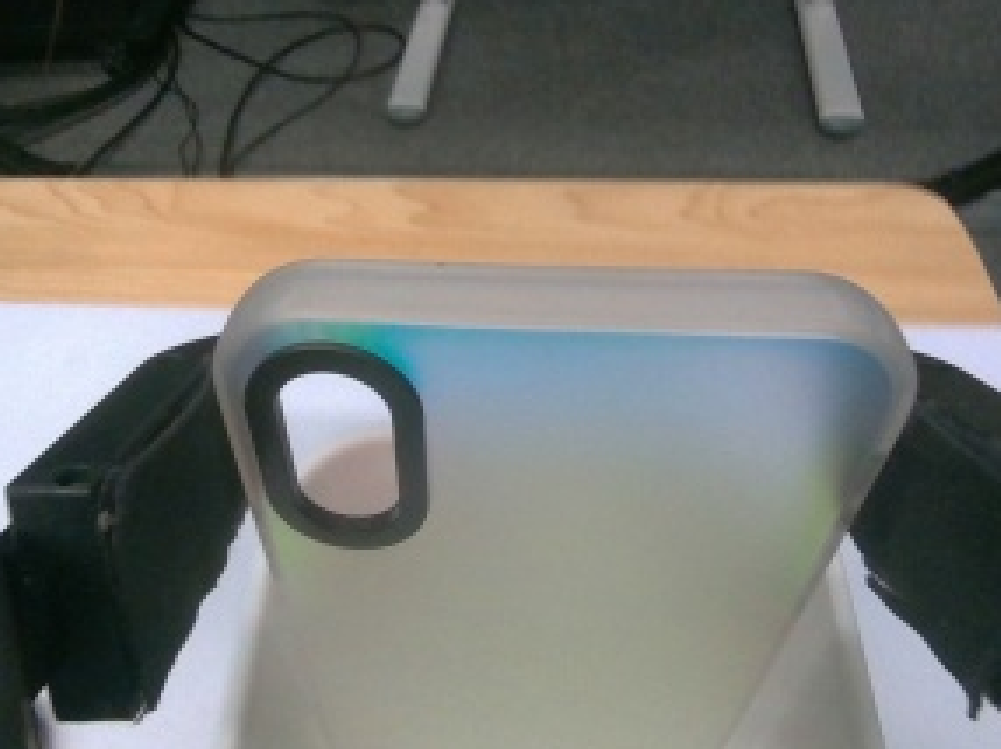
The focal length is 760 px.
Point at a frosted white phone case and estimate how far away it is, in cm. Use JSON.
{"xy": [537, 614], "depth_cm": 9.1}
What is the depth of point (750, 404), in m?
0.071
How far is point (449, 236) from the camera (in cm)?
33.6
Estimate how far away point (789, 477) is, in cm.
7.6
